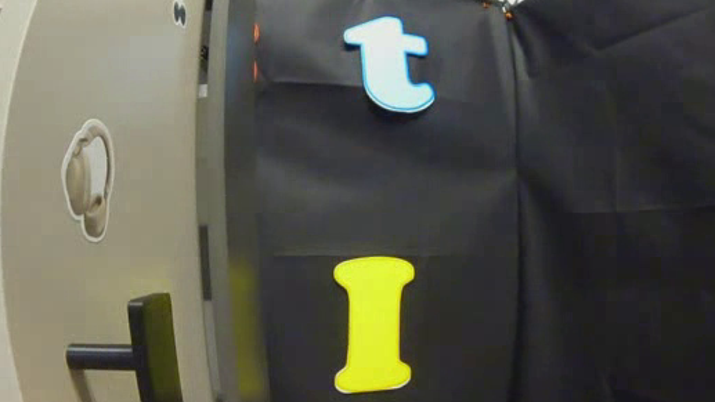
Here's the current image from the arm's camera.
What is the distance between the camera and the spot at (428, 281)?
around 981mm
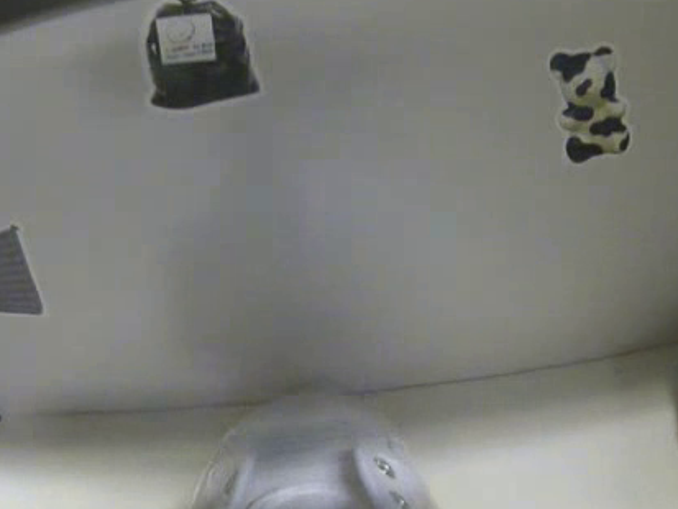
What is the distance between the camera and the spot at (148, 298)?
around 199mm
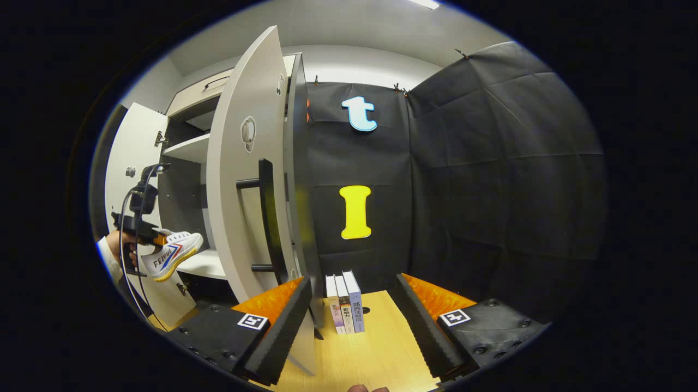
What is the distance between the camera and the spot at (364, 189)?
around 1001mm
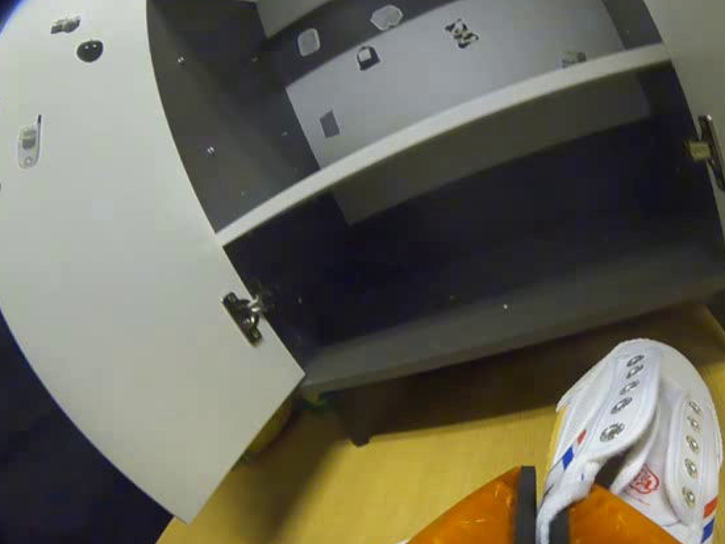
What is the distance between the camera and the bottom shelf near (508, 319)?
around 368mm
